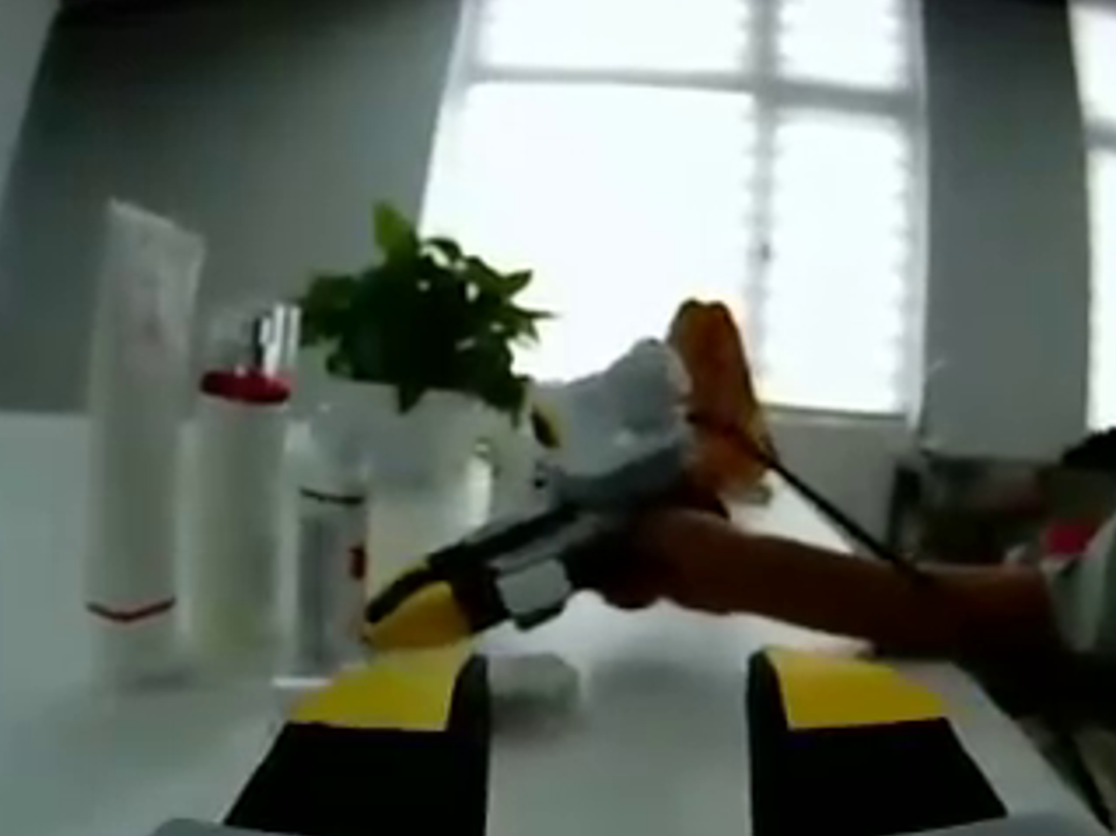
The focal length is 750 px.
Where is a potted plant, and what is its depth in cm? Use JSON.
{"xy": [418, 327], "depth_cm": 98.1}
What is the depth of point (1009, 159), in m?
2.329
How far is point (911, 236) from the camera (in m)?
2.386
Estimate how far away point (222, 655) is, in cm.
27.9
